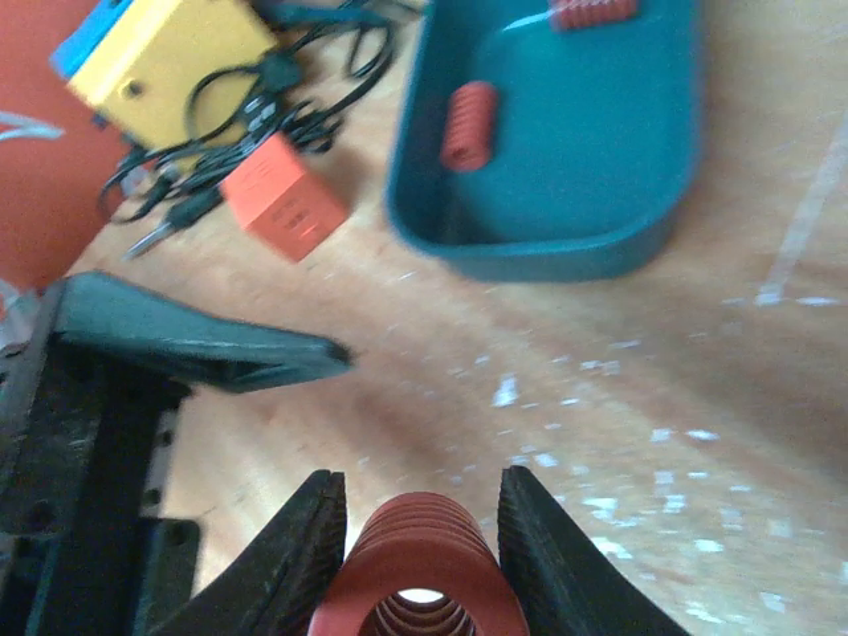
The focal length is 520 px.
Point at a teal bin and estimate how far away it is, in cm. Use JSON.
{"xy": [581, 186], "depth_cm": 32.1}
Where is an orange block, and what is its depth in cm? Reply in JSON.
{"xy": [278, 199], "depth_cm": 35.6}
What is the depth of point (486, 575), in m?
0.08
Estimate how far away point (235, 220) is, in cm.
46.2
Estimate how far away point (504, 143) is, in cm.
36.0
